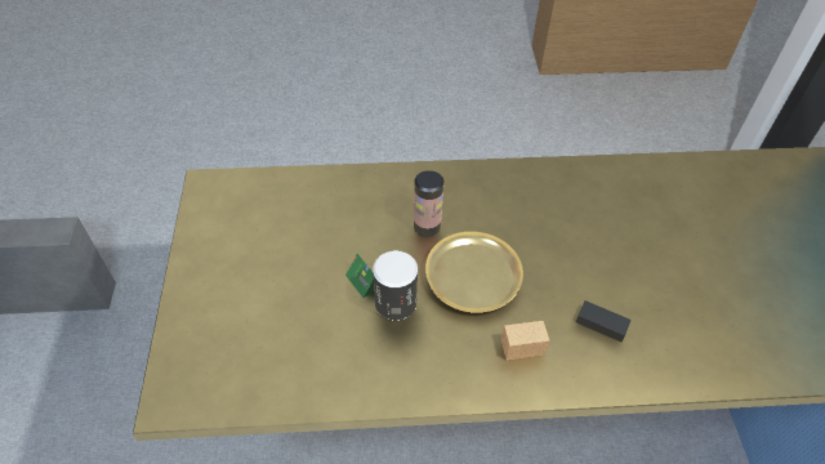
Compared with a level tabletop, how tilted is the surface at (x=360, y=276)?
59 deg
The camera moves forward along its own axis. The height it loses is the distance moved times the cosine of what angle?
39 deg
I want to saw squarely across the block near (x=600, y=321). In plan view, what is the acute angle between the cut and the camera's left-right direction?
63 deg
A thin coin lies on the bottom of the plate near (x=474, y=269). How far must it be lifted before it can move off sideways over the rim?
1.8cm
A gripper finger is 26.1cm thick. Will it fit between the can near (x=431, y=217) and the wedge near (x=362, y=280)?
no
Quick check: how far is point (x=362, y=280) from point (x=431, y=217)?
17.3cm
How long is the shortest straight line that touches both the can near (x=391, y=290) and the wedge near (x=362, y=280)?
0.8cm
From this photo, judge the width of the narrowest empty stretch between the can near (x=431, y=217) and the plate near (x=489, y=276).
2.8cm
